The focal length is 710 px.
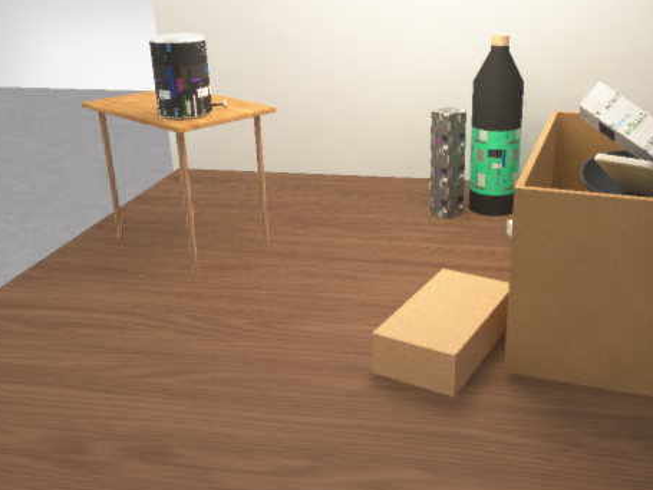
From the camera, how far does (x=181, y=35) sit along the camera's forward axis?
99.6cm

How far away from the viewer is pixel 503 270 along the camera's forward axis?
3.379 feet

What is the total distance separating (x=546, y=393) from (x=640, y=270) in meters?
0.168

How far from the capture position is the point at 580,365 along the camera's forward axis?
748mm

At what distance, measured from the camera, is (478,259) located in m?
1.071

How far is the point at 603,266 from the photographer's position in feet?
2.286

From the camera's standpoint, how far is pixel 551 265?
0.718 meters

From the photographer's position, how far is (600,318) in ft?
2.358

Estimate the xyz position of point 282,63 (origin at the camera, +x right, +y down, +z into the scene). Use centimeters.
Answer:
(-8.8, -36.6, 143.3)

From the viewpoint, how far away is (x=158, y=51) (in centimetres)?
96.5

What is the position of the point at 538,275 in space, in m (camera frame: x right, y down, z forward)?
(0.225, 0.032, 0.728)

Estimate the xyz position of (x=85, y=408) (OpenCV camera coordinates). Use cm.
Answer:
(-24.9, 17.0, 77.7)

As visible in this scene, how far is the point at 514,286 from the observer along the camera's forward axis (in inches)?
29.29
